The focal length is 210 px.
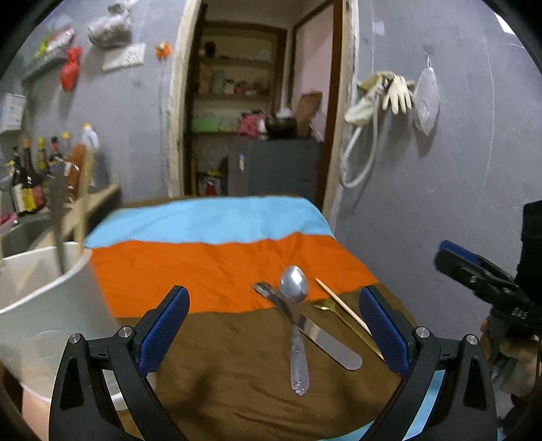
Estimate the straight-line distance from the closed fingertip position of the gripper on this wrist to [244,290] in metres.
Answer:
0.129

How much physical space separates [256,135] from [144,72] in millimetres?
1114

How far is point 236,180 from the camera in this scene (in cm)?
137.9

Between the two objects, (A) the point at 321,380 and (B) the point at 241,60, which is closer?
(A) the point at 321,380

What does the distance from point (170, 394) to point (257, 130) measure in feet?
5.275

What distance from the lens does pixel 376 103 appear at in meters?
0.640

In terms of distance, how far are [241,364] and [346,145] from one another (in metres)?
0.919

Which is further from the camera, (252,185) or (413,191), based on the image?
(252,185)

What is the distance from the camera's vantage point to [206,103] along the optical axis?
1.668 metres

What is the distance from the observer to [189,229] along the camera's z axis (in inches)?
13.93

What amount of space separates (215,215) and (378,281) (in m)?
0.317

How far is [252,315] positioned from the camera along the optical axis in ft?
0.692

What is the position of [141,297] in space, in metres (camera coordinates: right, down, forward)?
(-0.160, 0.084, 0.207)

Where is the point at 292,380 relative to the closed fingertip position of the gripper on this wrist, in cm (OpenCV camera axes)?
(1.7, 9.4, 1.2)

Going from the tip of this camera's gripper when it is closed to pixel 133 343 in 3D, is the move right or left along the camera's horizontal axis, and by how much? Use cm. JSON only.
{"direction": "left", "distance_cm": 5.4}

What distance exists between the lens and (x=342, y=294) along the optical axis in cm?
25.5

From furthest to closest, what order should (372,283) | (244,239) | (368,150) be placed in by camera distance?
1. (368,150)
2. (244,239)
3. (372,283)

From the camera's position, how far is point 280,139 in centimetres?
119.8

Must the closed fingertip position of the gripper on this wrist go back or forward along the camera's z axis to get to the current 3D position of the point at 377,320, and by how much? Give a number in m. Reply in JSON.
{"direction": "back", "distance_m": 0.048}

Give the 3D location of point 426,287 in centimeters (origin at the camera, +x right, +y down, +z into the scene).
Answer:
(58.0, 21.7, 59.8)

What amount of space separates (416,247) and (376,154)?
1.447ft

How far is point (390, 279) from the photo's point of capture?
78.6 centimetres

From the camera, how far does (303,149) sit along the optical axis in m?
1.199

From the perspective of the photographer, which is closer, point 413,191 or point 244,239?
point 244,239

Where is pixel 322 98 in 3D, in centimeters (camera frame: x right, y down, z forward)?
(34.0, -88.1, 117.5)

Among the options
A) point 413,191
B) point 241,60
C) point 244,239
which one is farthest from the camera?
point 241,60

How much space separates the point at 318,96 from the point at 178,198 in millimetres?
1249
